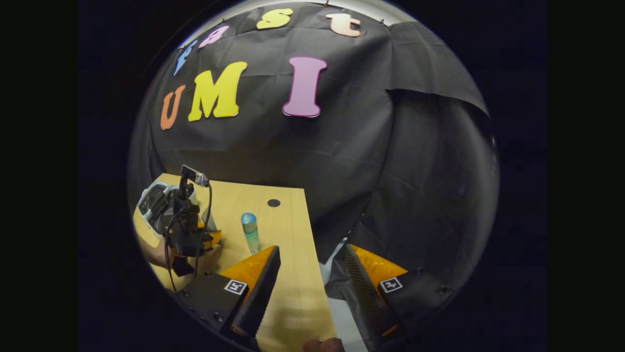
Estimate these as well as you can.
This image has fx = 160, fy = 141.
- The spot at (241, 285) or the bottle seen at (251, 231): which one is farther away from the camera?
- Looks like the bottle seen at (251, 231).
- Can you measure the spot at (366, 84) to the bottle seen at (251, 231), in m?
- It comes to 0.845 meters.
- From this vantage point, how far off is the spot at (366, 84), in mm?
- About 588 millimeters.
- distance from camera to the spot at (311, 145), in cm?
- I'd estimate 72.4 centimeters.
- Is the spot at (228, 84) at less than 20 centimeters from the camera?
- No
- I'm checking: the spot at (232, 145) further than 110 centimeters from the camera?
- No
